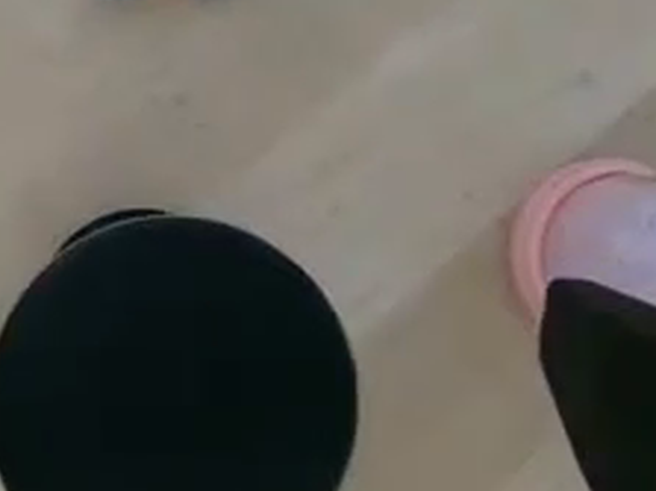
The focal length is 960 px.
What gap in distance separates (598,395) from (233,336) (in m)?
0.041

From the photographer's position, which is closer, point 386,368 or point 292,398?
point 292,398

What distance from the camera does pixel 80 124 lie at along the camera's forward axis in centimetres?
20.7

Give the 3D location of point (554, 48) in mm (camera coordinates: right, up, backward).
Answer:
(52, 46, -231)

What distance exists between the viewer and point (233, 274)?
11.7 cm

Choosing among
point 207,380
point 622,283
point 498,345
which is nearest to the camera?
point 207,380

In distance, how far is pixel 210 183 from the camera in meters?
0.214

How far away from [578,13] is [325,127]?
6.6cm

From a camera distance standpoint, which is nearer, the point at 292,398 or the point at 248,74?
the point at 292,398

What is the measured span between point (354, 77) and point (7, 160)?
0.081 meters

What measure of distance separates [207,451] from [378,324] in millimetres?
111

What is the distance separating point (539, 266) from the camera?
22.3 cm

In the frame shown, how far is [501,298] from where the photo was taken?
0.757 feet

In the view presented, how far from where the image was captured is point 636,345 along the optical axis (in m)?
0.097

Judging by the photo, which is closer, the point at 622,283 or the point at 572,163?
the point at 622,283

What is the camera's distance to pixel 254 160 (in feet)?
0.709

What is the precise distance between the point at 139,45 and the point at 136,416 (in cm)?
11.6

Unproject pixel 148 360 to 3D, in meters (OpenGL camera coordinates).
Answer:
(-0.022, -0.014, -0.115)

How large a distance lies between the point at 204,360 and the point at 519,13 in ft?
0.472

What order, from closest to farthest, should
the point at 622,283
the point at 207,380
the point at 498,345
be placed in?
the point at 207,380
the point at 622,283
the point at 498,345

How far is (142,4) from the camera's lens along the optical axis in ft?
0.685

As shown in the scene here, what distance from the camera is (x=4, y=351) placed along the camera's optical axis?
0.112 metres

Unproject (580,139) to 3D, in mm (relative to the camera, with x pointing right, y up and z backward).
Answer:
(57, 25, -233)
